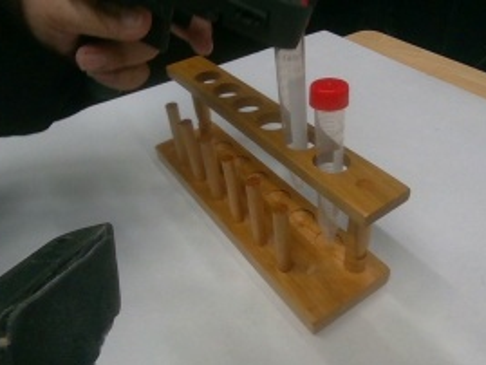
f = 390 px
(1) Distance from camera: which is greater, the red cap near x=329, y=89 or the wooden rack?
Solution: the wooden rack
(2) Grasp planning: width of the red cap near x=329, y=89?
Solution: 2.0 centimeters
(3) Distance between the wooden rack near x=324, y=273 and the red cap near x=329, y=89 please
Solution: 12.1 centimeters
